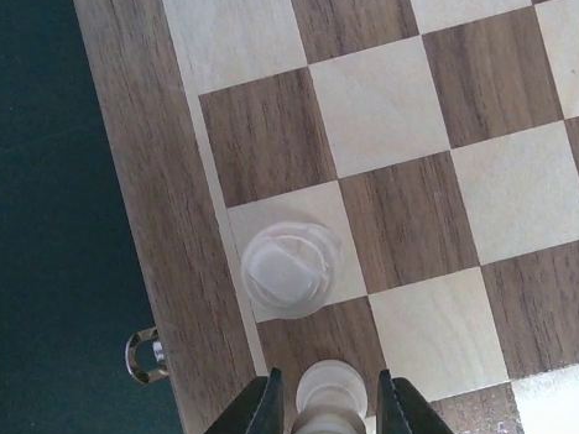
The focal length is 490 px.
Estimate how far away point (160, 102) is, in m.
0.13
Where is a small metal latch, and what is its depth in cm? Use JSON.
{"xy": [149, 334], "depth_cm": 13.5}
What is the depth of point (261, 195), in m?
0.13
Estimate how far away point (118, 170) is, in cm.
12.7
